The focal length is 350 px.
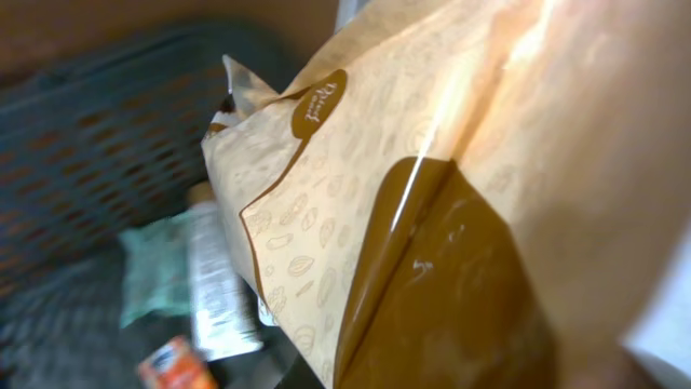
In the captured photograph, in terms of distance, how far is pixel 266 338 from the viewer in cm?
42.0

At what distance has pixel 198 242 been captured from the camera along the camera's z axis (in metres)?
0.42

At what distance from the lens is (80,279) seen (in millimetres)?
413

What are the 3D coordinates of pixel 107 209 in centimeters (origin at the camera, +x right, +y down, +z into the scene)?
(-26.5, 1.6, 38.4)

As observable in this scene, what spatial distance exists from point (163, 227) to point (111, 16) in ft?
0.78

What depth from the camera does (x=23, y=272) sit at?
377 mm

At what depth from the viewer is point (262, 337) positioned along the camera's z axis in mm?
419

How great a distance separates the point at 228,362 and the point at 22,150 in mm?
291

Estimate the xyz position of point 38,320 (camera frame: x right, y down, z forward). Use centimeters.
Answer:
(-34.7, 14.1, 39.1)

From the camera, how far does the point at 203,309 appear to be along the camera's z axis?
40.7cm

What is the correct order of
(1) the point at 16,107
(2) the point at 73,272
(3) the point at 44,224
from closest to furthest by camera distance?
(1) the point at 16,107 → (3) the point at 44,224 → (2) the point at 73,272

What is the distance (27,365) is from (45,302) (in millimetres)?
65

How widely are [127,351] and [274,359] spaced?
0.553ft

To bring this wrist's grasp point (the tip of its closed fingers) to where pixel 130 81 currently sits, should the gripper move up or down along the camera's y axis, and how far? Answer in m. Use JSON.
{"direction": "up", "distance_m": 0.137}

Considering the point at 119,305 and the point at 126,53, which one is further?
the point at 119,305

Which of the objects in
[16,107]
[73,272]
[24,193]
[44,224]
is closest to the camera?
[16,107]

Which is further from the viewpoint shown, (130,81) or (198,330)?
(198,330)

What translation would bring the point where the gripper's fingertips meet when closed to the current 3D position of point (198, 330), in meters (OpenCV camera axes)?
(-0.170, 0.122, 0.307)

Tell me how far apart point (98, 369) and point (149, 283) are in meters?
0.10

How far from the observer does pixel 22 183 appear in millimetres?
314

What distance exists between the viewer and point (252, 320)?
16.45 inches

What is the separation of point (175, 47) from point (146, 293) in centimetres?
27.5

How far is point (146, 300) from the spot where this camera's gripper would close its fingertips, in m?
0.39

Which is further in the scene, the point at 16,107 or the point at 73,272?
the point at 73,272

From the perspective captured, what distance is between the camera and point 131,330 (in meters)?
0.41

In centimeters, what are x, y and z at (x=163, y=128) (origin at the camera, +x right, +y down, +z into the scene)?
(-18.9, -6.9, 35.9)
